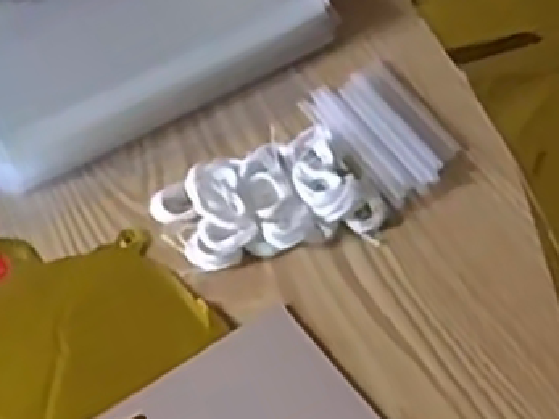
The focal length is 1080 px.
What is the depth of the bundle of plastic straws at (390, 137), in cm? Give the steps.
Endpoints: (322, 88), (421, 194)
Actual span ≈ 7.7 cm
Span in pixels = √((421 - 322)² + (194 - 88)²) = 145 px
Distance = focal length × actual span / span in pixels = 1080 × 7.7 / 145 = 57.4 cm
